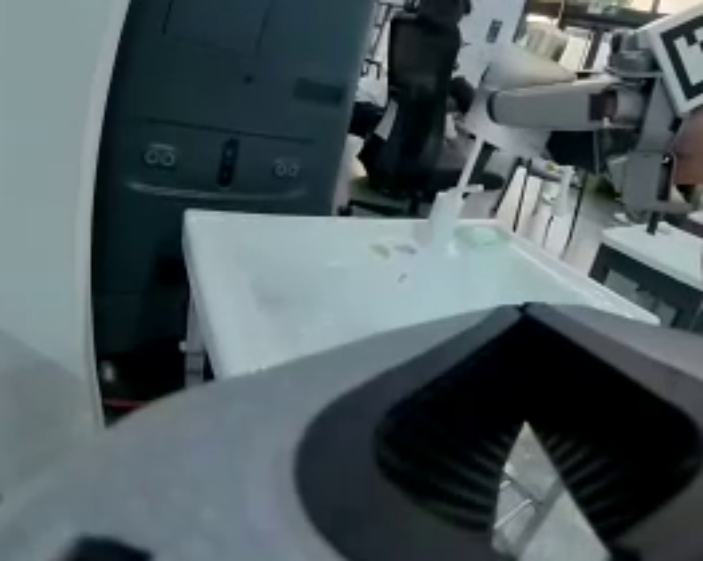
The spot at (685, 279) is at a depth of 99.8 cm.
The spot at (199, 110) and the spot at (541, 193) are 316.7 cm apart.
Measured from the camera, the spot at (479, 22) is 579.4 cm away.
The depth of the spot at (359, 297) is 62.2 cm.
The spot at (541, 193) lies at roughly 318.5 cm from the camera.
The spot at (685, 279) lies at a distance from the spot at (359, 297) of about 104.5 cm.
